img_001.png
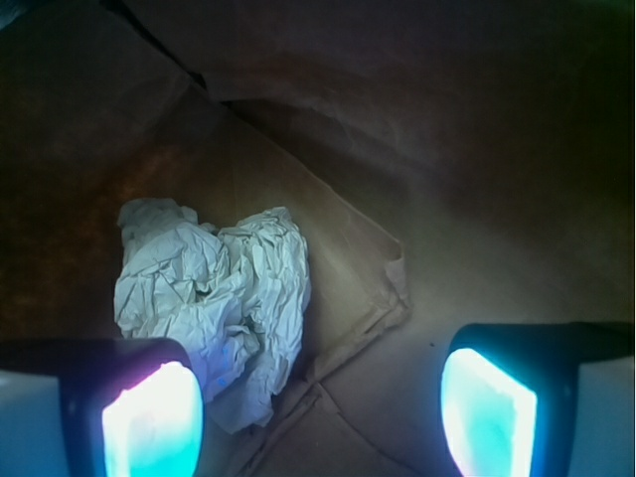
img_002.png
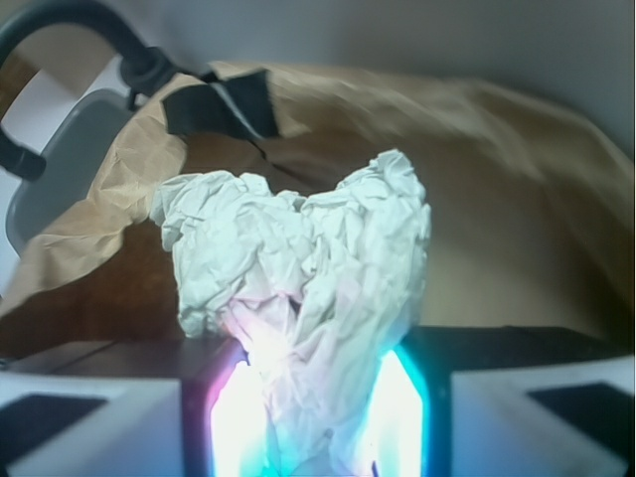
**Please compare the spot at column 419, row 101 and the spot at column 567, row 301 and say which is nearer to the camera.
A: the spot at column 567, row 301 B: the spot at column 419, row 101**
B

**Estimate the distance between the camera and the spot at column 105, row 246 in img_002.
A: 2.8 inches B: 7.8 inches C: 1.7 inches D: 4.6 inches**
D

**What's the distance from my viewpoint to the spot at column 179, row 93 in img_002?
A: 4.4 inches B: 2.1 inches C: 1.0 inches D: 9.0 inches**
A

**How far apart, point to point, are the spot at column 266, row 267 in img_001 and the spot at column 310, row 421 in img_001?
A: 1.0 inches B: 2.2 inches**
B

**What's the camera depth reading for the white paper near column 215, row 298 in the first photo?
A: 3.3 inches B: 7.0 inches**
A

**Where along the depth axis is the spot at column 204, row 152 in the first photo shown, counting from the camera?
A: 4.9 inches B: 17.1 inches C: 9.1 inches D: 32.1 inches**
A

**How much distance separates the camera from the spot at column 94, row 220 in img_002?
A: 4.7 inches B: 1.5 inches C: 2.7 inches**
A

